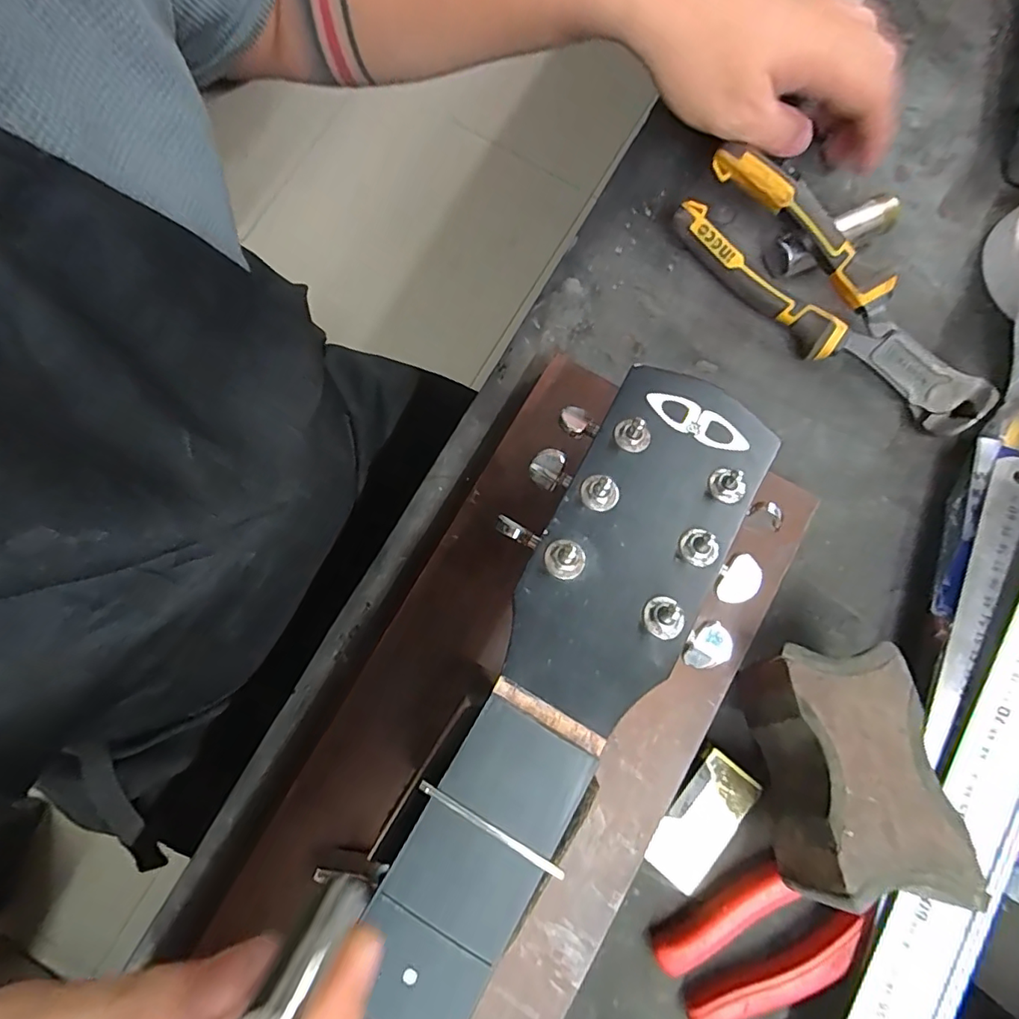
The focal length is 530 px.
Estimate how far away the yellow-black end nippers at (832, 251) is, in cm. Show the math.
Opposite edges: (713, 153), (992, 409)
Physical size ≈ 22.4 cm
Size in the image = √((992 − 713)² + (409 − 153)²) = 379 px
Depth = focal length × physical size / size in the image = 530 × 22.4 / 379 = 31.3 cm
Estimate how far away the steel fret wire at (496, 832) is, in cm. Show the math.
Opposite edges: (419, 783), (563, 878)
Physical size ≈ 5.6 cm
Size in the image = √((563 − 419)² + (878 − 783)²) = 173 px
Depth = focal length × physical size / size in the image = 530 × 5.6 / 173 = 17.2 cm
